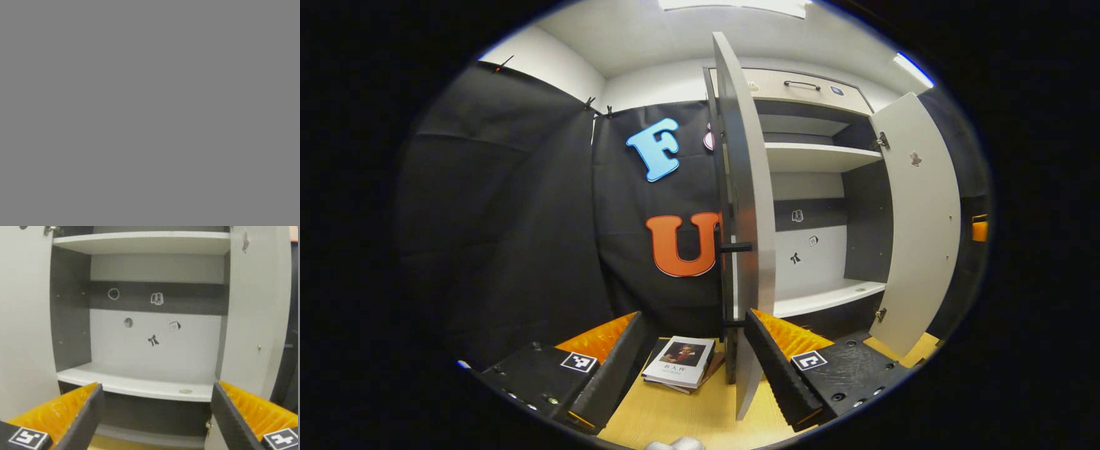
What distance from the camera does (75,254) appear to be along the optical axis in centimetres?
64.3

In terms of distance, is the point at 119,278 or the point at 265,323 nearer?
the point at 265,323

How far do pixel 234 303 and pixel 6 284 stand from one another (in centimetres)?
49.0

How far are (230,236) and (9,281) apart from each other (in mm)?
510

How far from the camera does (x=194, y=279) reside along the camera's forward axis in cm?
74.1

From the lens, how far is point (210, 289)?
74.1 centimetres

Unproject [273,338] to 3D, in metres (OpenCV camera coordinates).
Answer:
(0.133, 0.006, 0.203)

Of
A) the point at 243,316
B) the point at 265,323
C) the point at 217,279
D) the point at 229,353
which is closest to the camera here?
the point at 265,323

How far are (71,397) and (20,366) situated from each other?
0.42 metres

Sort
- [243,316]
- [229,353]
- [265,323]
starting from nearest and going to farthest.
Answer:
[265,323] < [243,316] < [229,353]

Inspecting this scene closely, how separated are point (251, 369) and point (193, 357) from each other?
554 millimetres

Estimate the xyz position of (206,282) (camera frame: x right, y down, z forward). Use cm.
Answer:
(21.0, -22.8, 73.6)

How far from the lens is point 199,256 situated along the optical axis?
706 millimetres

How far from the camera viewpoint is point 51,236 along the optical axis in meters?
0.48

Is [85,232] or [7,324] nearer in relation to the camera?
[7,324]

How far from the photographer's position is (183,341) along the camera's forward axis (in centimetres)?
81.9

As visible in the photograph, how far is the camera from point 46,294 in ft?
1.72

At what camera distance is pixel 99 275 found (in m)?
0.80

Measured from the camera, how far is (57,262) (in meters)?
0.55

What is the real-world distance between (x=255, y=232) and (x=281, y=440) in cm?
28.8

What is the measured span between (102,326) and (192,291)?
0.39 metres

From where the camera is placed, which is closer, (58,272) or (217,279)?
(58,272)

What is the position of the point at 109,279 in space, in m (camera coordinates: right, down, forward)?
(-0.155, -0.255, 0.794)
